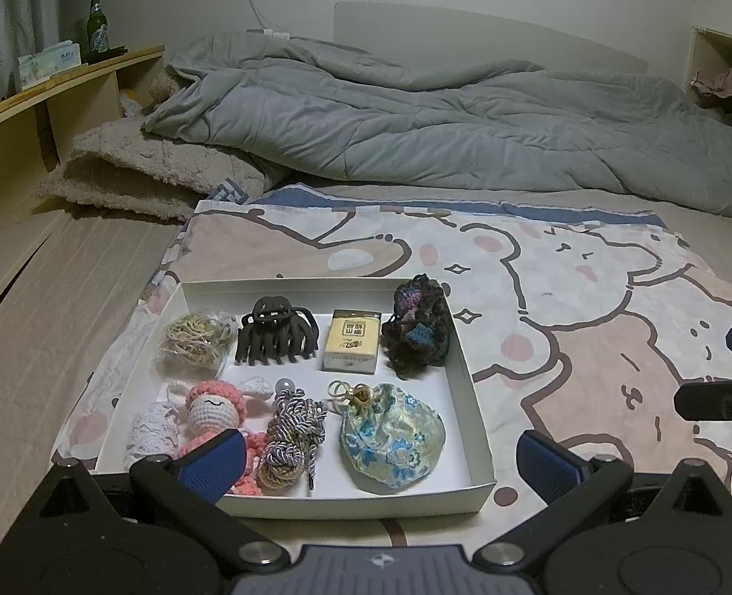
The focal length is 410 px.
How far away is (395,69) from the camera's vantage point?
1.049m

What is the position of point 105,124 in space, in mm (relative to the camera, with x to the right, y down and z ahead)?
(-528, -364, 658)

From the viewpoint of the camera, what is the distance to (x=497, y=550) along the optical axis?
5.6cm

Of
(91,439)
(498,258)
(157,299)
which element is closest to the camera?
(91,439)

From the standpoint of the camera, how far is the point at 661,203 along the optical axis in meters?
0.870

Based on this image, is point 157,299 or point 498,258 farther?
point 498,258

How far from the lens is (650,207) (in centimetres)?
83.8

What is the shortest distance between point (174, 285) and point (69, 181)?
1.530ft

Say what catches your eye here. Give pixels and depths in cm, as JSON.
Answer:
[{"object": "dark crocheted scrunchie", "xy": [418, 335], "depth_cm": 40.3}, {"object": "bear-print blanket", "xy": [575, 288], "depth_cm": 55.2}, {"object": "pink crocheted doll", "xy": [215, 412], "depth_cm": 31.3}, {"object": "blue floral drawstring pouch", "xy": [391, 439], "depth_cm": 31.8}, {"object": "white tray", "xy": [471, 392], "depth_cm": 35.0}, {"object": "small yellow box", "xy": [353, 340], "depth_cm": 41.9}]

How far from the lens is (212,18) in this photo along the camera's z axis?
1.031 meters

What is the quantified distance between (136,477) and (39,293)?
2.131ft

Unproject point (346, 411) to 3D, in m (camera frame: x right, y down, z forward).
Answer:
(-0.018, 0.100, 0.352)

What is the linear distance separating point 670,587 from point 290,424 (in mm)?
307

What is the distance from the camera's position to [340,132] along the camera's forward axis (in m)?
0.782

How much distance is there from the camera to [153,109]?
30.82 inches

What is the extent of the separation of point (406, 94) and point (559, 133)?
0.400m

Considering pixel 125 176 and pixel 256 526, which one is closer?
pixel 256 526

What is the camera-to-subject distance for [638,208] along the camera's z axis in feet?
2.697
